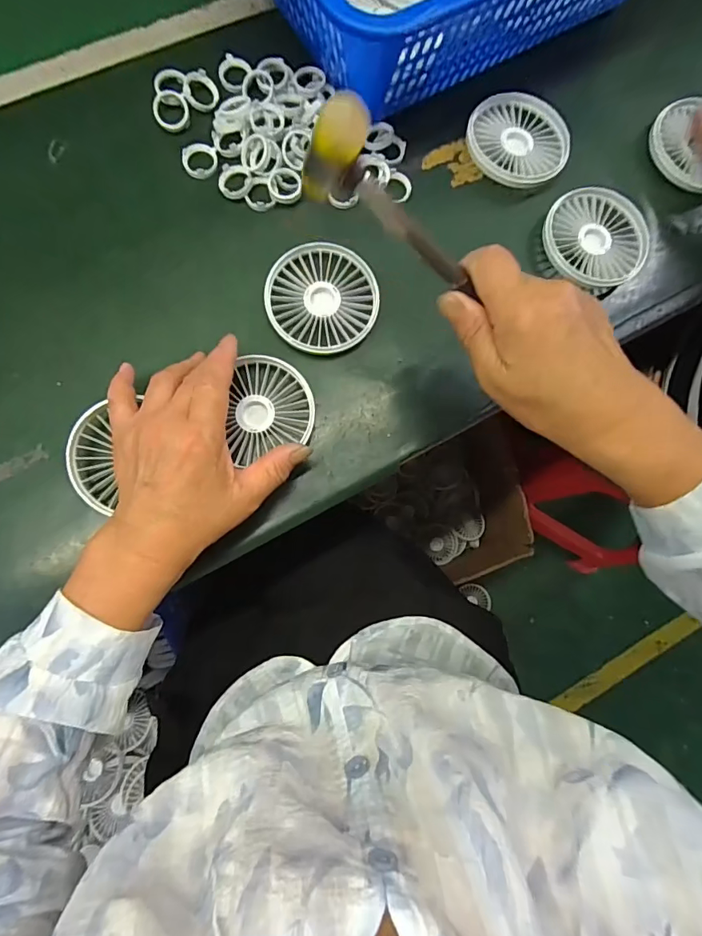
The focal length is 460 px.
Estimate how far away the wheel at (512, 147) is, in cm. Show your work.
Edge pixels: (465, 140), (570, 140)
Real size ~ 9.0 cm
Size in the image = 570 - 465 = 105 px
Depth = focal length * real size / size in the image = 460 * 9.0 / 105 = 39.4 cm
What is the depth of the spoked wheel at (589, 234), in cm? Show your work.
Edge pixels: (541, 241), (650, 241)
Real size ~ 9.1 cm
Size in the image = 650 - 541 = 109 px
Depth = focal length * real size / size in the image = 460 * 9.1 / 109 = 38.4 cm
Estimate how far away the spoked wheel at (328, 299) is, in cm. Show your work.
Edge pixels: (263, 299), (380, 299)
Real size ~ 9.2 cm
Size in the image = 380 - 263 = 117 px
Depth = focal length * real size / size in the image = 460 * 9.2 / 117 = 36.2 cm
